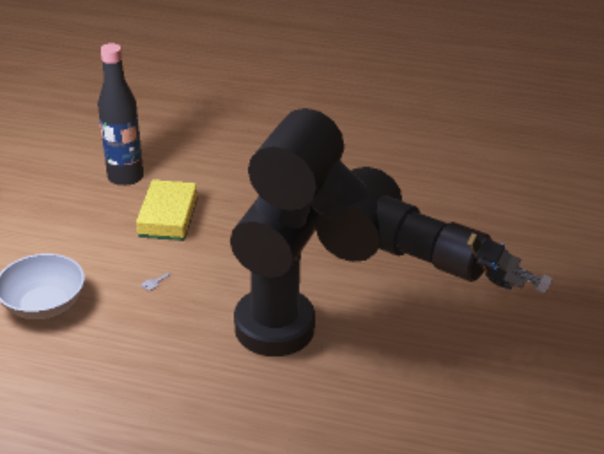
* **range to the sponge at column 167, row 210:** 1.41 m
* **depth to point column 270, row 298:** 1.17 m
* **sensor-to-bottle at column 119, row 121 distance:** 1.44 m
